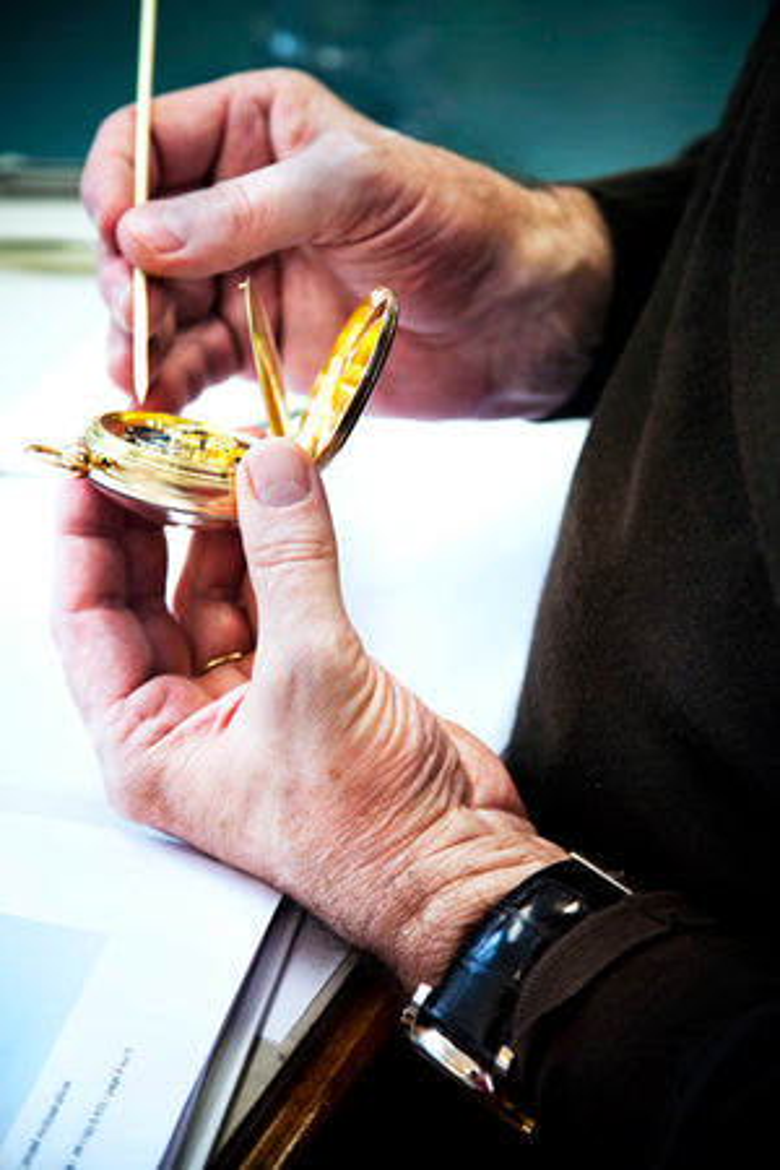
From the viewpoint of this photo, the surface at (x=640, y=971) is 36.1 cm away.
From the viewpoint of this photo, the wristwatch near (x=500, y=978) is 37.3 cm away.
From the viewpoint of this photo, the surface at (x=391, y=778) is 39.5 cm away.
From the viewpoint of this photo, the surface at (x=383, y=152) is 50.9 cm away.
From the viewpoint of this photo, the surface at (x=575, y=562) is 43.7 cm away.
